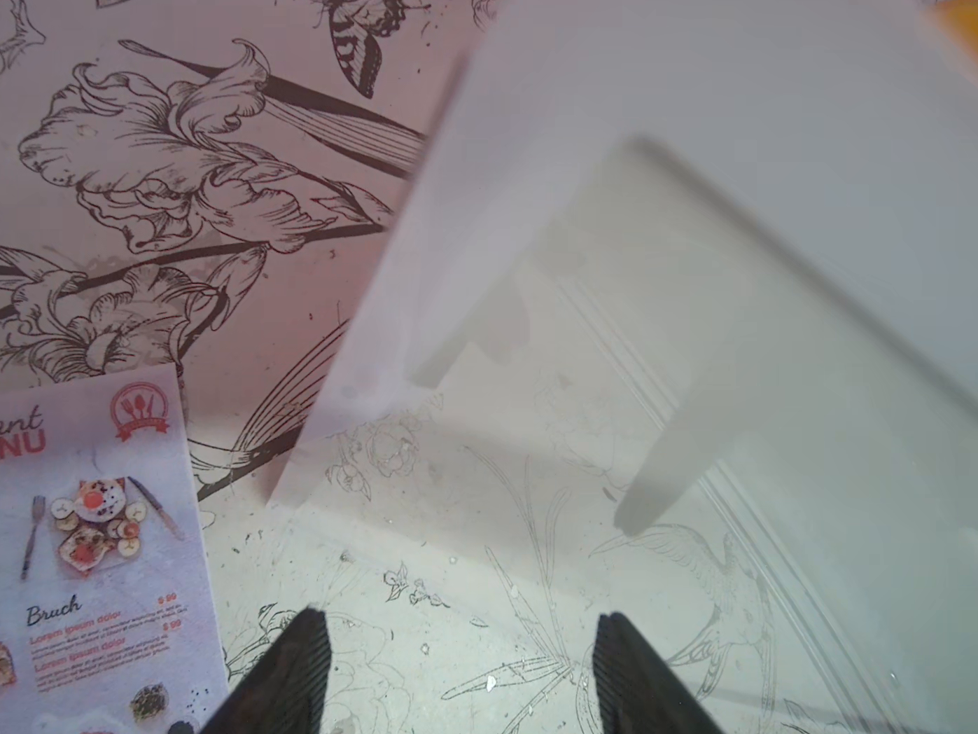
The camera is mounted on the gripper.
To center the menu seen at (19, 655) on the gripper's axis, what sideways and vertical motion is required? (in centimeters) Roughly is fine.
left: 16, down: 8

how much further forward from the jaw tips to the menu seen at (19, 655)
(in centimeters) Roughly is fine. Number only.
5

